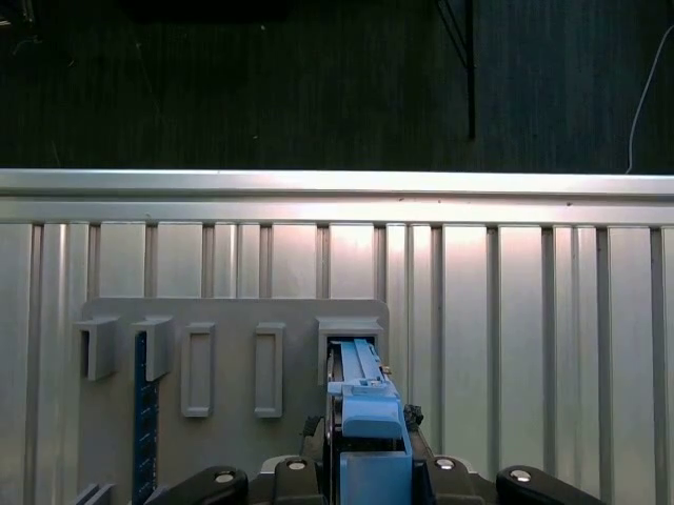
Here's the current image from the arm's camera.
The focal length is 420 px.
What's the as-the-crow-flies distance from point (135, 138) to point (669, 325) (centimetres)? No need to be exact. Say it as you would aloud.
one hundred eighteen centimetres
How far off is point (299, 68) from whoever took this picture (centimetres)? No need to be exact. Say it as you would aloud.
one hundred twelve centimetres
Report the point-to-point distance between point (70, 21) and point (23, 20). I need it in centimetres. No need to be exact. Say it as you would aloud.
eighteen centimetres
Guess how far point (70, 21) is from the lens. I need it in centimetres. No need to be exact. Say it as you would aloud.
one hundred eleven centimetres
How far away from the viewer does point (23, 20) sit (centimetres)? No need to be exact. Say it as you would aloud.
ninety-six centimetres
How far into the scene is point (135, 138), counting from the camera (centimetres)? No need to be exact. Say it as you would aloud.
one hundred ten centimetres
